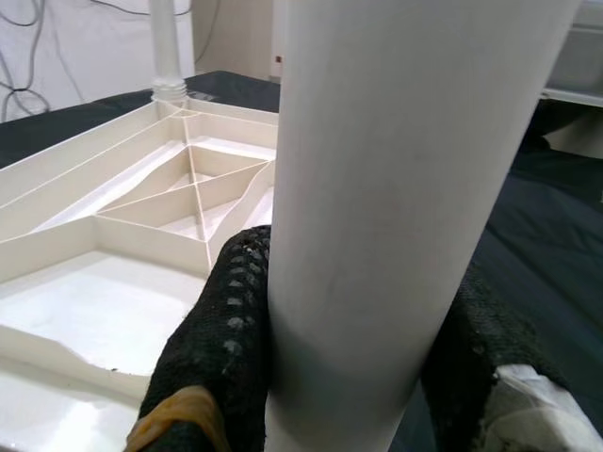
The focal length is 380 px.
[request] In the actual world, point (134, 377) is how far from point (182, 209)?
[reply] 14 cm.
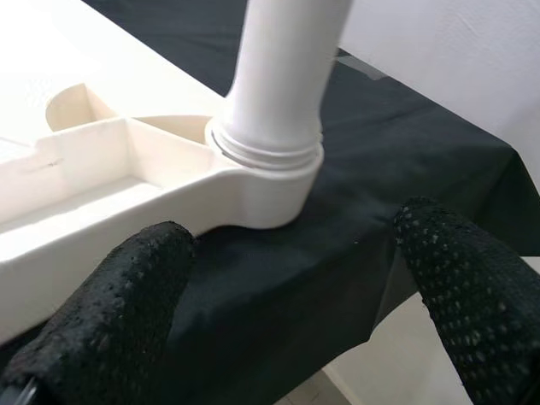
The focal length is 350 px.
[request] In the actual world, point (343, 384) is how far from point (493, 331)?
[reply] 94 cm.
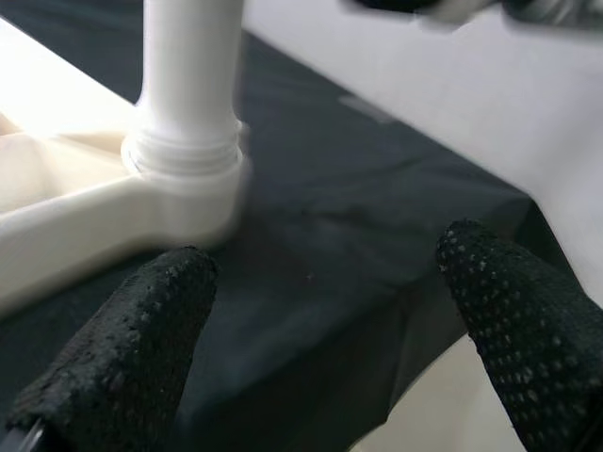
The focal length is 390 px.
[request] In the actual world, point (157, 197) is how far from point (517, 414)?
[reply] 16 cm.
